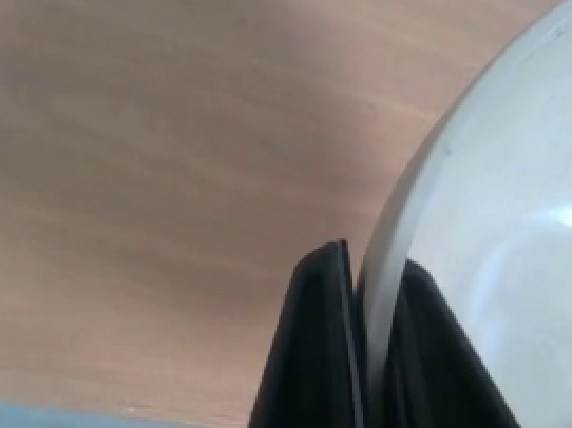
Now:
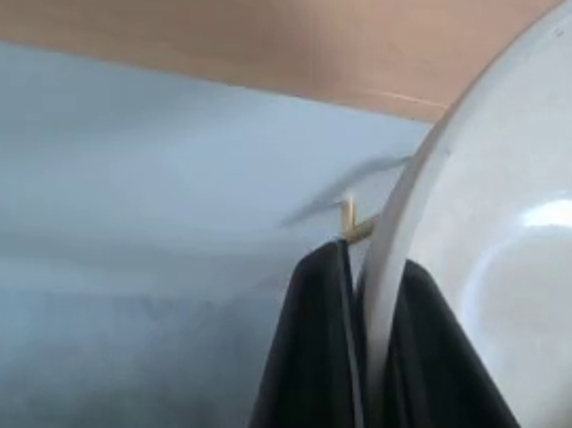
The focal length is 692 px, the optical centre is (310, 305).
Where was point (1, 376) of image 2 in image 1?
out of view
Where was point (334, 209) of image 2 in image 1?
out of view
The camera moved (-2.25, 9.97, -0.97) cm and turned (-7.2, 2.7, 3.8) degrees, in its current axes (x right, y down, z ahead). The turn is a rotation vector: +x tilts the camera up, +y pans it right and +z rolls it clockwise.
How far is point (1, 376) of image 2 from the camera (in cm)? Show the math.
Same point in image 1: out of view, so can't triangulate
Depth by eye ≈ 91.9 cm
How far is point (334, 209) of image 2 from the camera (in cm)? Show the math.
Same point in image 1: out of view, so can't triangulate
Depth by eye ≈ 48.3 cm
